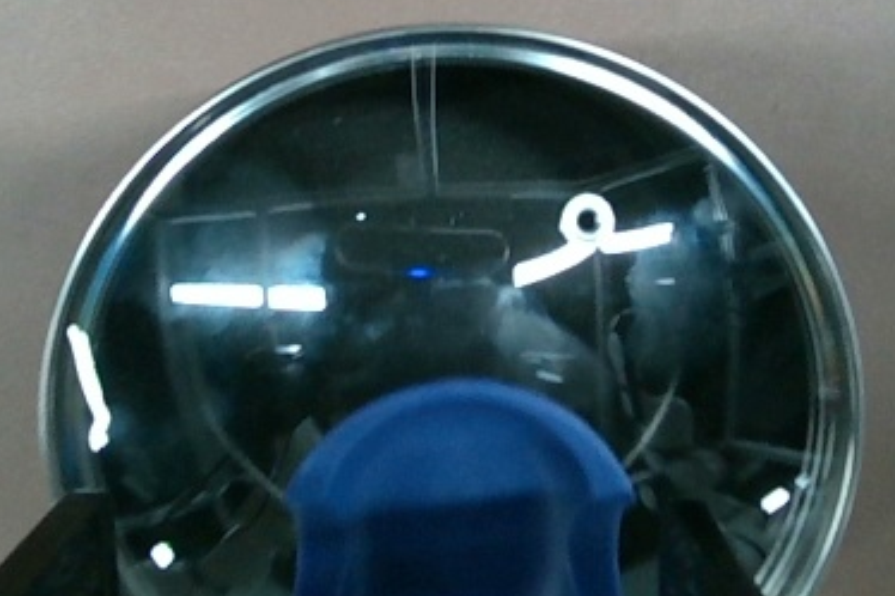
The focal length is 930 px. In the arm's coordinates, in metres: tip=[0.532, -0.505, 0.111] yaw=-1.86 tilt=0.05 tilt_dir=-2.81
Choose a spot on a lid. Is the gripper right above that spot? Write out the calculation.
Lid: at (417, 209)
Where the gripper would land: (389, 552)
Offset right in the image ≈ 0.007 m
Offset up in the image ≈ 0.055 m
Image right, in the arm's axes = (cos(yaw), sin(yaw)) = (cos(-1.86), sin(-1.86)) = (-0.285, -0.958)
Image up, in the arm's axes = (-sin(yaw), cos(yaw)) = (0.958, -0.285)
Move = offset right × image right + offset up × image up = 0.007 × (-0.285, -0.958) + 0.055 × (0.958, -0.285) = (0.051, -0.022) m
New position = tip + move = (0.532, -0.505) + (0.051, -0.022) = (0.583, -0.527) m
Length of the move = √(0.051² + (-0.022)²) = 0.056 m
Lined up (within 0.02 m)? 0.056 ≥ 0.02, so no
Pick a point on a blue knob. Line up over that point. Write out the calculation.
Blue knob: at (458, 508)
Where the gripper would land: (389, 552)
Offset right in the image ≈ 0.012 m
Offset up in the image ≈ 0.014 m
Image right, in the arm's axes = (cos(yaw), sin(yaw)) = (cos(-1.86), sin(-1.86)) = (-0.285, -0.958)
Image up, in the arm's axes = (-sin(yaw), cos(yaw)) = (0.958, -0.285)
Move = offset right × image right + offset up × image up = 0.012 × (-0.285, -0.958) + 0.014 × (0.958, -0.285) = (0.010, -0.015) m
New position = tip + move = (0.532, -0.505) + (0.010, -0.015) = (0.542, -0.520) m
Length of the move = √(0.010² + (-0.015)²) = 0.018 m
Lined up before the move (within 0.02 m)? 0.018 < 0.02, so yes
